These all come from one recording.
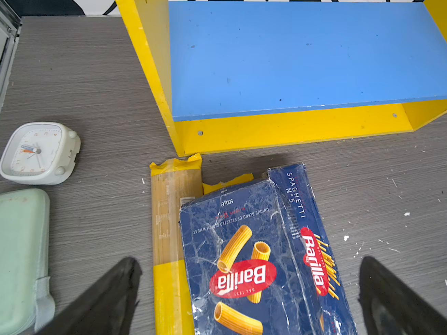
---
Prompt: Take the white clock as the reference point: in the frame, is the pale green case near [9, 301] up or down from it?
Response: down

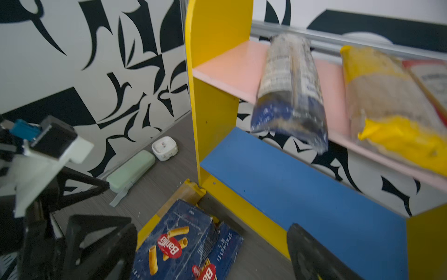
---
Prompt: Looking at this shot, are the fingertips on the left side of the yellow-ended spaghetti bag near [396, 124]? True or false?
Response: true

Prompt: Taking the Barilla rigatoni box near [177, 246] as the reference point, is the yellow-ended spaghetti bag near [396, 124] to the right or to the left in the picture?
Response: right

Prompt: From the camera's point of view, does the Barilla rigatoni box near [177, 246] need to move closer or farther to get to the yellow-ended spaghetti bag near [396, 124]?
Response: closer

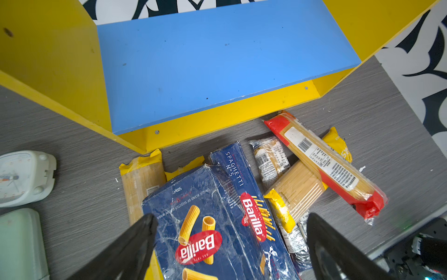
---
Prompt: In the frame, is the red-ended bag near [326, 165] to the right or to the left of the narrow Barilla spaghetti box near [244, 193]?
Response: right

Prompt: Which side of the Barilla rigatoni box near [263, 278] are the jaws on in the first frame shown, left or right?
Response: left

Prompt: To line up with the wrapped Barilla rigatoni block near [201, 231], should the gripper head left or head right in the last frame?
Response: left

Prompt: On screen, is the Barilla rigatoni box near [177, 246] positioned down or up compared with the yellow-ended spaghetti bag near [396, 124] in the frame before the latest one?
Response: down

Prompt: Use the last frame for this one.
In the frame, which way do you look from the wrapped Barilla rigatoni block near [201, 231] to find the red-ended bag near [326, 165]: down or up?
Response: up

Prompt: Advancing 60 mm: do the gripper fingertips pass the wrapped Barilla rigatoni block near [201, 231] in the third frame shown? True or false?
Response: false

